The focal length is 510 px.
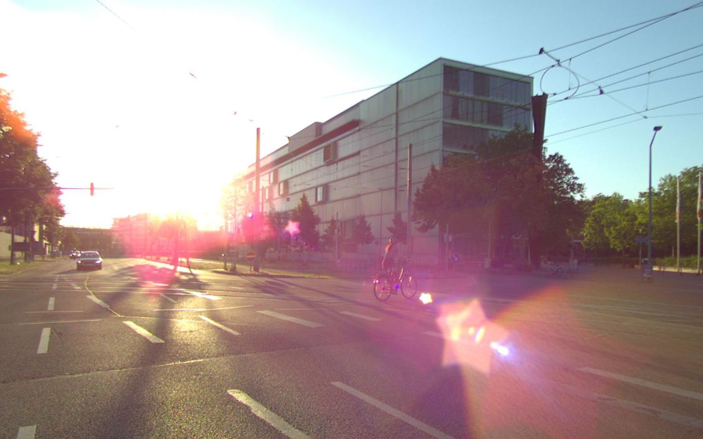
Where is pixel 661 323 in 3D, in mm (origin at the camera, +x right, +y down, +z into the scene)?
(6088, 2001, 10251)

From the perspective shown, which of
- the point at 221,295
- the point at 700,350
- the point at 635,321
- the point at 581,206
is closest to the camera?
the point at 700,350

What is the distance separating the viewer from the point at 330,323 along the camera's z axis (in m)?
9.91

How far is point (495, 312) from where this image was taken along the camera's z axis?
11.7 m

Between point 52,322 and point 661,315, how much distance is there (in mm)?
13433

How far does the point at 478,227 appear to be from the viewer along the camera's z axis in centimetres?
6224

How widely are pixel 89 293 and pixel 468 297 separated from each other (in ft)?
39.4

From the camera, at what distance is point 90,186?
32.2m

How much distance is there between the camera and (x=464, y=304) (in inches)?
532

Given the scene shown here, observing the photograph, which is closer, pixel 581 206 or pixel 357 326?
pixel 357 326

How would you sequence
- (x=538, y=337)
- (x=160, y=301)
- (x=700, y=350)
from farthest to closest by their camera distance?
(x=160, y=301), (x=538, y=337), (x=700, y=350)

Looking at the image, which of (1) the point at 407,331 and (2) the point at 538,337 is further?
(1) the point at 407,331

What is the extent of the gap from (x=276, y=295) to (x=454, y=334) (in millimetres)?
7744

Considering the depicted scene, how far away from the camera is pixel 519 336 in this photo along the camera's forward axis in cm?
851

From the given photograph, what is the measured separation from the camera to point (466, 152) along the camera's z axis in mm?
68029

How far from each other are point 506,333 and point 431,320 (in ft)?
6.34

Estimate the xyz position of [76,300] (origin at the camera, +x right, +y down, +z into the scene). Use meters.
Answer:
(-7.97, 2.27, 14.12)

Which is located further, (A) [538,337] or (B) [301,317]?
(B) [301,317]

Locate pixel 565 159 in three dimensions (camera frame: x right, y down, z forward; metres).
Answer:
(23.48, -6.34, 57.66)

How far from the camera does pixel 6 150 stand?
34.5 m

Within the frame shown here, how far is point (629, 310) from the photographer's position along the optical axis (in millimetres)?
12927

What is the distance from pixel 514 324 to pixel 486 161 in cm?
5894

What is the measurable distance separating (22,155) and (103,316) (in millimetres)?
29113
